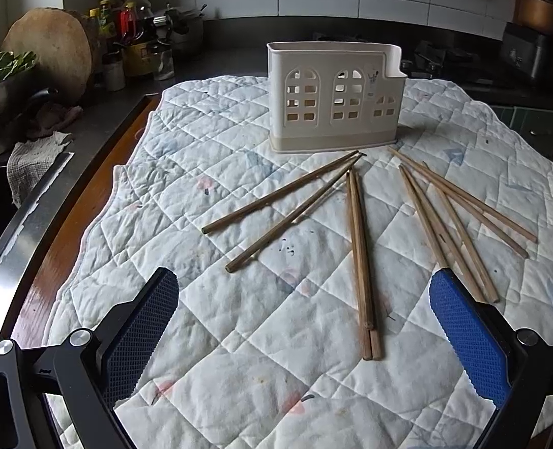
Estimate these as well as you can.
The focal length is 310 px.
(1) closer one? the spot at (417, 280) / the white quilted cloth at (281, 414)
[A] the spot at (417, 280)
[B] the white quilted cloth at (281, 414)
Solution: B
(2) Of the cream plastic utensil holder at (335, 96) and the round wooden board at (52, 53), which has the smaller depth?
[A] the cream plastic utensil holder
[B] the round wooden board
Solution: A
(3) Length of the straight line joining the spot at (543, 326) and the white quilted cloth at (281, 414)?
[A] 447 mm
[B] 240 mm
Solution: B
